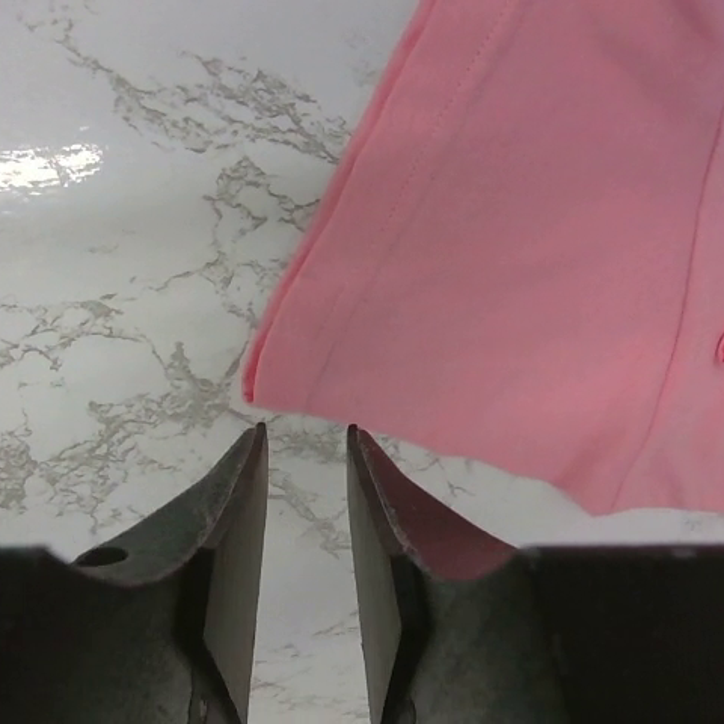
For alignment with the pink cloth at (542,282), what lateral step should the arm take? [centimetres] right by 8.2 cm
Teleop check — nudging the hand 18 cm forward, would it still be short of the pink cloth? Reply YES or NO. NO
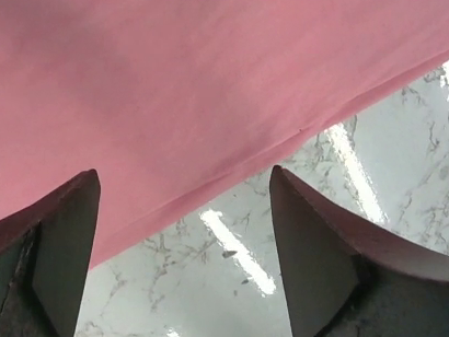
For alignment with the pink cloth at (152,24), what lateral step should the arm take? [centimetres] left by 1.4 cm
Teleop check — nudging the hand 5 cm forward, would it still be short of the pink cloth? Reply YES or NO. YES
